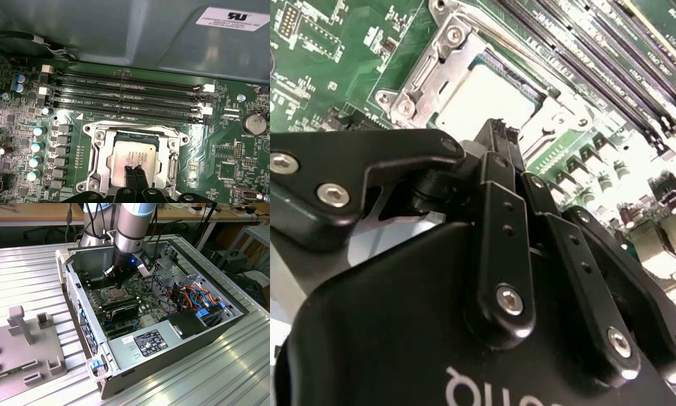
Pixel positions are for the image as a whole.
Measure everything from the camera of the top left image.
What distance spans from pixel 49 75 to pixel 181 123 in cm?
13.2

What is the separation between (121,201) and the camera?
0.099m

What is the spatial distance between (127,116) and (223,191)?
12.0 cm

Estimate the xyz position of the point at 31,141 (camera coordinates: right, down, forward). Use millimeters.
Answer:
(-100, 38, 196)

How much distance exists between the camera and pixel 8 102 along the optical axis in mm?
197

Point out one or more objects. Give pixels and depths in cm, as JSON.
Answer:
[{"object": "cpu", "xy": [131, 159], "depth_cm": 19.4}]

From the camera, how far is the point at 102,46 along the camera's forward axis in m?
0.170

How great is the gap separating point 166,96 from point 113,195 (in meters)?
0.120

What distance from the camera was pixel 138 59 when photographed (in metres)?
0.183

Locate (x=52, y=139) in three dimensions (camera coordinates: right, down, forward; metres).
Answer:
(-0.080, 0.037, 0.197)

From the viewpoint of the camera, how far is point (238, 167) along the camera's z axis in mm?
210

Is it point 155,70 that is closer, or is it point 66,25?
point 66,25

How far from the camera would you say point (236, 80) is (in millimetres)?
215

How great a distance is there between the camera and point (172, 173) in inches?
7.79

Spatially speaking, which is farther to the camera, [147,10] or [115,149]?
[115,149]

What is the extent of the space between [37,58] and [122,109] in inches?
3.85

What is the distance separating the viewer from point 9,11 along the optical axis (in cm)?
12.2
